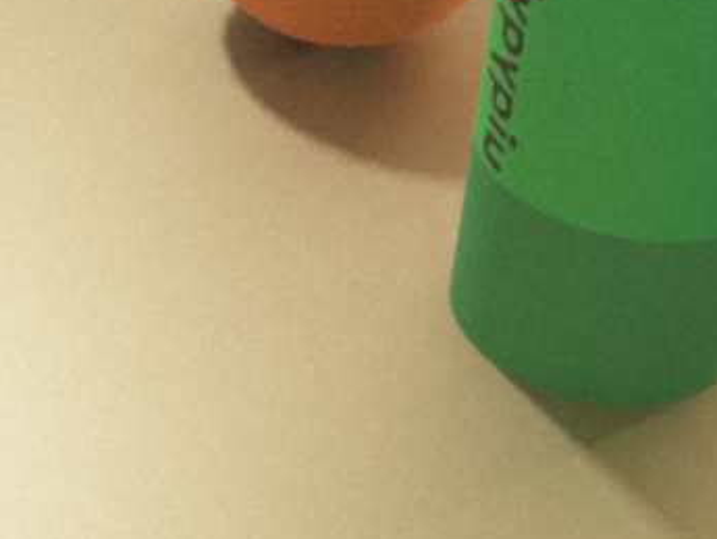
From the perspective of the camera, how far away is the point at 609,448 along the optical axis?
346 mm

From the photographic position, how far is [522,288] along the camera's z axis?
0.347 m

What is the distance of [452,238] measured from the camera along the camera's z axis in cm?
39.3

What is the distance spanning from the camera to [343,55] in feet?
1.470

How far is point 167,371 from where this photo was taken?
0.350 m

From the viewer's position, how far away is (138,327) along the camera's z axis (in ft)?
1.180

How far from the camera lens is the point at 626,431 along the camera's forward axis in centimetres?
35.0
